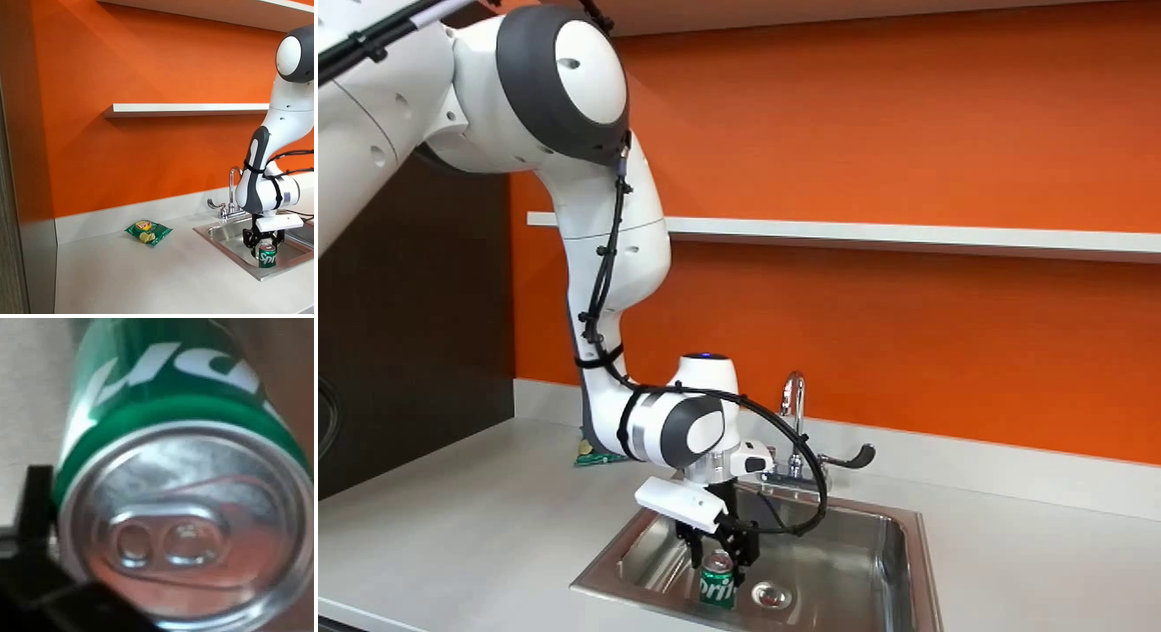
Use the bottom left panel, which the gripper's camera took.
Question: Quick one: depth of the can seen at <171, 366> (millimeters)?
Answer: around 153 mm

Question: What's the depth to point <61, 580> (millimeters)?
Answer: around 111 mm

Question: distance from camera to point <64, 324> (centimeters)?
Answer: around 21.4 cm

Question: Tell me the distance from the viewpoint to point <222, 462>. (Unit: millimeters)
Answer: around 141 mm

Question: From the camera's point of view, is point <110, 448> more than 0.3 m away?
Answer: nope

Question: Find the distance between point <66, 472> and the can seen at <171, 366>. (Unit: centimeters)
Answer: around 3.6 cm

